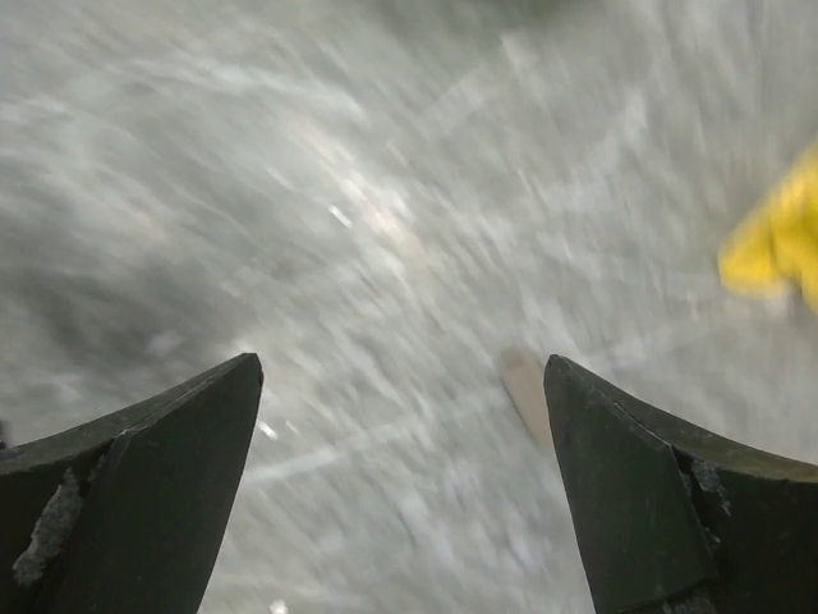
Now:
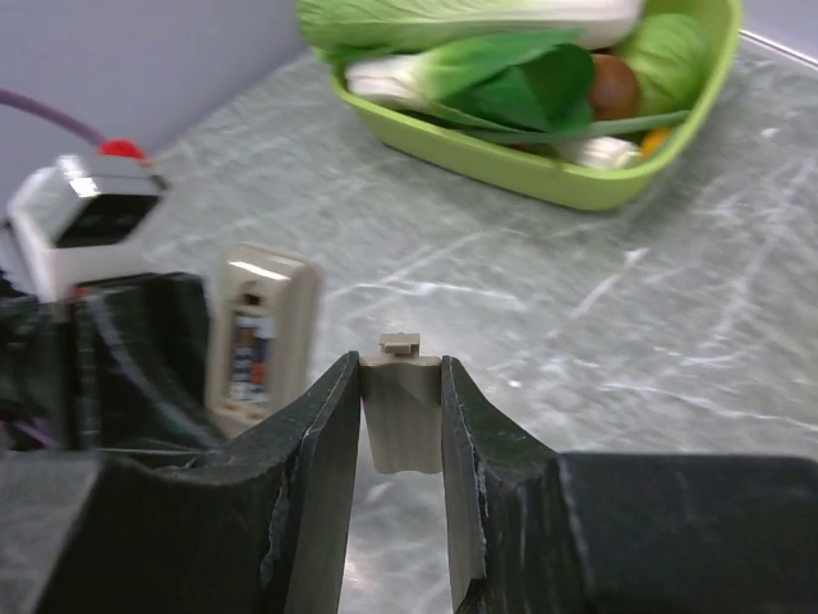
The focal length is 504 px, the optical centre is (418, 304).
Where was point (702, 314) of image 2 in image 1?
[584, 133]
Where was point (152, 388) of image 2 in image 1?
out of view
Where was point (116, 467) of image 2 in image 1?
on the gripper
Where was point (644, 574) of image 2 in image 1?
on the gripper
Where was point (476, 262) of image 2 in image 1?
[300, 37]
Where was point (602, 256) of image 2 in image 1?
[473, 44]
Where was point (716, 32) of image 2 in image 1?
out of view
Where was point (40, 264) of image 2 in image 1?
out of view
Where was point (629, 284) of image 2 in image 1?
[501, 87]
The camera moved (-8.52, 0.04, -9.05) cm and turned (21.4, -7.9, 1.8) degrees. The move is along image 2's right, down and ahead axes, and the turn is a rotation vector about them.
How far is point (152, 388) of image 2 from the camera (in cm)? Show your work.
Match in image 1: out of view, so can't triangulate
Depth by eye ≈ 22.9 cm
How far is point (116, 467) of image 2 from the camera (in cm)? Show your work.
Match in image 1: it moves with the camera, so can't triangulate
Depth by eye ≈ 3.5 cm
